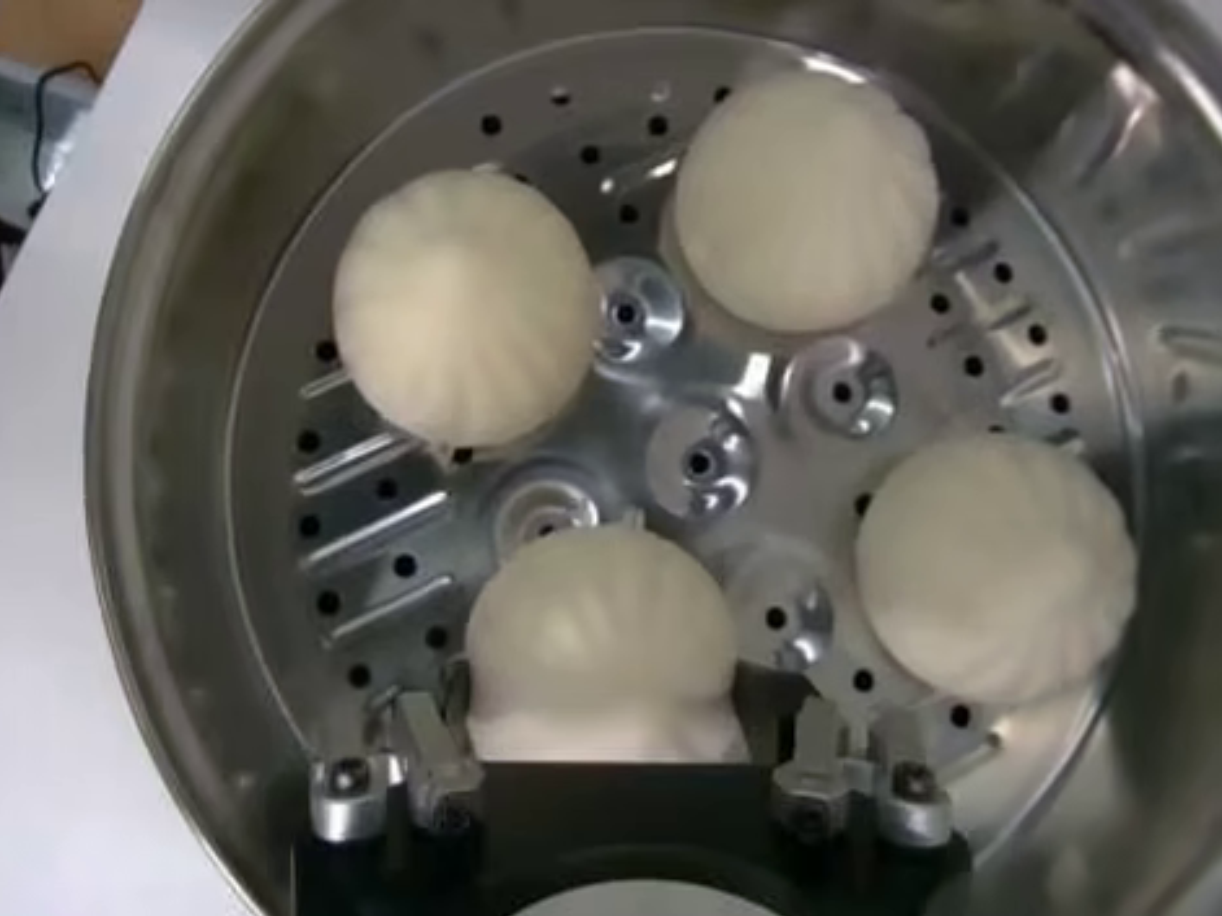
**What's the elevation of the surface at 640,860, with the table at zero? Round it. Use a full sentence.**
The surface at 640,860 is 28 cm above the table.

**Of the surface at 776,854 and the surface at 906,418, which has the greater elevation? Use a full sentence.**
The one that's higher is the surface at 776,854.

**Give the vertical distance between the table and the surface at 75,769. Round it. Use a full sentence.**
Measured up from the table, the surface at 75,769 is at 0 cm.

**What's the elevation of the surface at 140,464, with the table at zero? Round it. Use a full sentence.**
The surface at 140,464 is 21 cm above the table.

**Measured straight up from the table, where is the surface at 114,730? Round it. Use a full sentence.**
Relative to the table, the height of the surface at 114,730 is 0 cm.

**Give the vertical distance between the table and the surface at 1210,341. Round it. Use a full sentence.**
The surface at 1210,341 is 19 cm above the table.

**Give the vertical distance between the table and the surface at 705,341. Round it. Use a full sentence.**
Measured up from the table, the surface at 705,341 is at 14 cm.

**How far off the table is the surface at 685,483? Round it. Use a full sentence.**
The surface at 685,483 is 14 cm above the table.

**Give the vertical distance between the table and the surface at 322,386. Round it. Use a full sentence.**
Relative to the table, the height of the surface at 322,386 is 15 cm.

